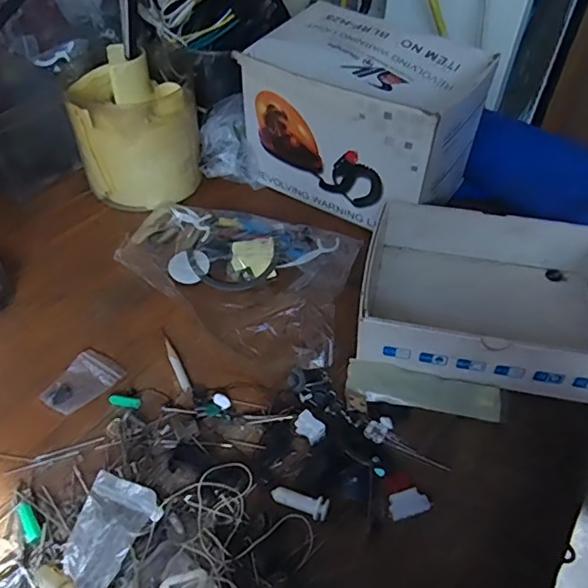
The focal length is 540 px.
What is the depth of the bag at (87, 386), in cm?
42.0
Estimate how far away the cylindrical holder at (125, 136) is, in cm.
56.0
